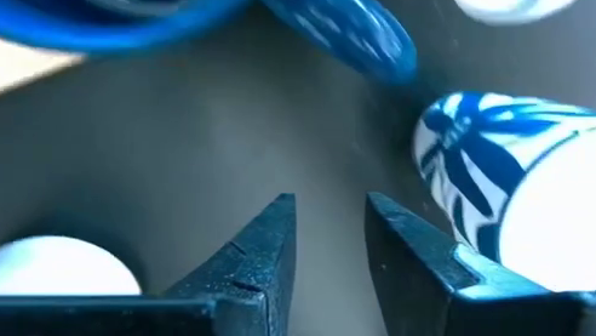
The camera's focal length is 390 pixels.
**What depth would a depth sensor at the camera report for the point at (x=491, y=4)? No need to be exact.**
15 centimetres

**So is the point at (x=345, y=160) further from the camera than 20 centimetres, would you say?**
Yep

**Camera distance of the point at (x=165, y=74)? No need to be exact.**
23 centimetres

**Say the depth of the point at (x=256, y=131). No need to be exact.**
25 centimetres

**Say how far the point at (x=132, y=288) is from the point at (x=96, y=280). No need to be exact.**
3 centimetres

